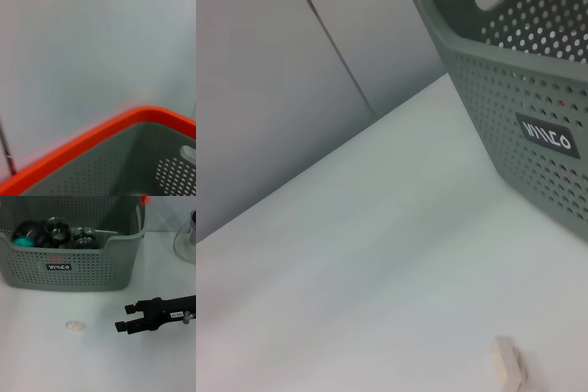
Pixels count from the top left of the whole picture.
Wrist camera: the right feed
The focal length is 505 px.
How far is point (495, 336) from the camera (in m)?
0.34
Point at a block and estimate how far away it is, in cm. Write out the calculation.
Location: (509, 365)
Edges: (495, 369), (520, 361)
Size in the image = √((520 - 495)² + (369 - 361)²) = 26 px
Physical size ≈ 1.6 cm
Distance = focal length · physical size / size in the image = 505 · 1.6 / 26 = 31.1 cm
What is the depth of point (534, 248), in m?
0.39
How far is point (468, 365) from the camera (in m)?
0.34
